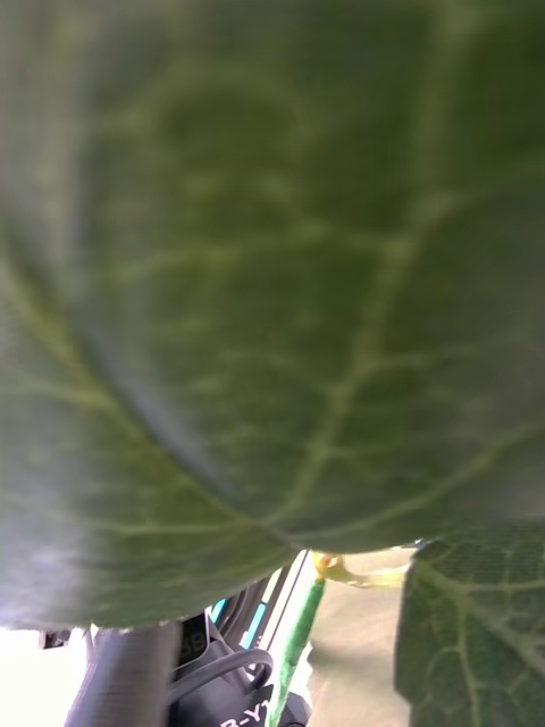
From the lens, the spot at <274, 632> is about 1.7 meters away.
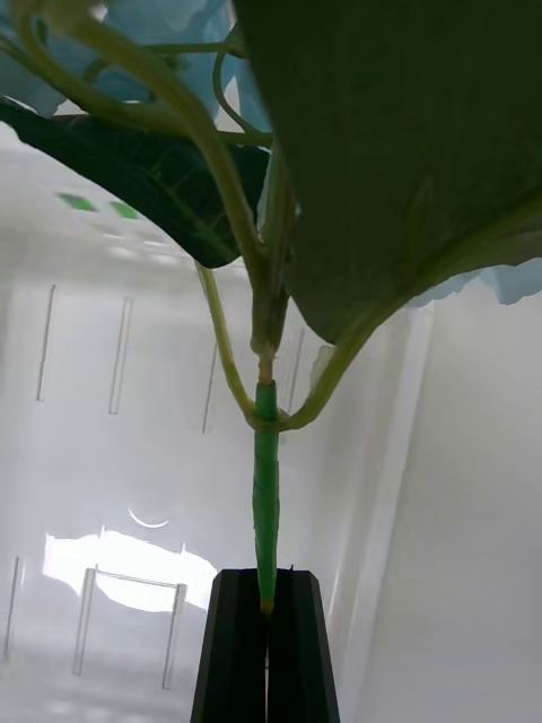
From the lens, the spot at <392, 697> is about 0.3 meters away.
